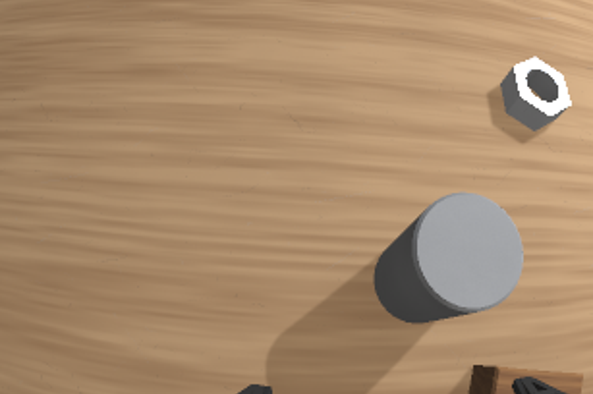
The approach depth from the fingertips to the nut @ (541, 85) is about 15.3 cm.
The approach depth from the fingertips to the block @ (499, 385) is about 2.6 cm.
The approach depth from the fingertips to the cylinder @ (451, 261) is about 2.0 cm.
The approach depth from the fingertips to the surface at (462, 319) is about 6.7 cm.
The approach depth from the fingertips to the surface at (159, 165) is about 9.8 cm.
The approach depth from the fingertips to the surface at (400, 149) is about 12.0 cm.
